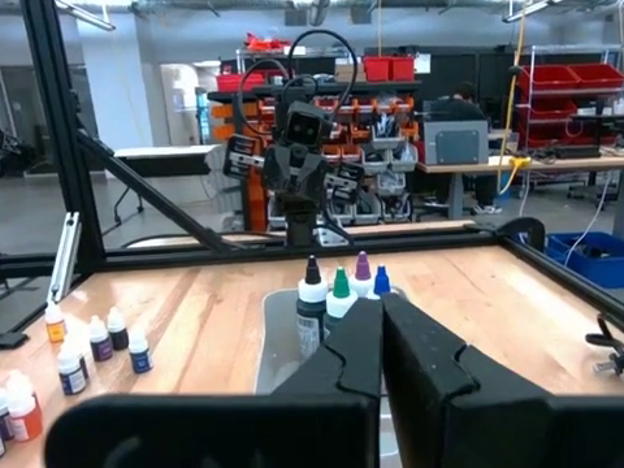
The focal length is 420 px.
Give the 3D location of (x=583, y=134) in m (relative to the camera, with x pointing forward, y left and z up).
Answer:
(3.836, -2.578, 0.947)

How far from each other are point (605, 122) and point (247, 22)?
3.614 meters

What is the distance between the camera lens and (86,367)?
0.439 metres

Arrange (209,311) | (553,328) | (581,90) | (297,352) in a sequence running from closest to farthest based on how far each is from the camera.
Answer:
1. (297,352)
2. (553,328)
3. (209,311)
4. (581,90)

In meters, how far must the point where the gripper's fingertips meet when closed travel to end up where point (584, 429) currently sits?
0.075

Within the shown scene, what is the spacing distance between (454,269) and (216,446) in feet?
2.177

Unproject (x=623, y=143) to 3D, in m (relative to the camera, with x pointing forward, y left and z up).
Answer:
(3.293, -2.561, 0.744)

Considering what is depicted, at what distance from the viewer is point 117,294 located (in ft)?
2.120

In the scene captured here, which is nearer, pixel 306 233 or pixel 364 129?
pixel 306 233

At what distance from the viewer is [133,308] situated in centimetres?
59.3

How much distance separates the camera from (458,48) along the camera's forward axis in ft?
14.304

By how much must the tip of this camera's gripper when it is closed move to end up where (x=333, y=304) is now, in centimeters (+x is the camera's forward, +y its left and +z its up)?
(24.6, -0.1, -4.0)

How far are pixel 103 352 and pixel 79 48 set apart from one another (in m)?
5.003

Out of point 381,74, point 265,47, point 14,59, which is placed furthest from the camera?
point 14,59

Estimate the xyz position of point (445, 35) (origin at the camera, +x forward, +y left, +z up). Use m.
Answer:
(4.480, -1.446, 2.149)

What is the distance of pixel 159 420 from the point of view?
0.035 metres

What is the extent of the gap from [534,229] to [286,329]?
1.839 feet

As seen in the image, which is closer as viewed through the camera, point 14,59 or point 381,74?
point 381,74

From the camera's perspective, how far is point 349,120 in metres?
2.207

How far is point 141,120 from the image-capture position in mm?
4654

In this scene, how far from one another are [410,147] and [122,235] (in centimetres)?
239.6

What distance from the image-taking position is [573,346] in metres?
0.432

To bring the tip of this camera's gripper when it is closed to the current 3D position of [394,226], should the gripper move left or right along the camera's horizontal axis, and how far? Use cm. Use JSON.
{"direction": "right", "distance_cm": 15.7}

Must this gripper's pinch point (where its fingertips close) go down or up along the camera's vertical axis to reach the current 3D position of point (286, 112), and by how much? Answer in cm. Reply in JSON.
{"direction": "up", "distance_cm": 19.2}

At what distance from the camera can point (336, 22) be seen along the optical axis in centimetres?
451.0

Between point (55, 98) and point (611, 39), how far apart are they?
558.7 centimetres

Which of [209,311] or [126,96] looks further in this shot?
[126,96]
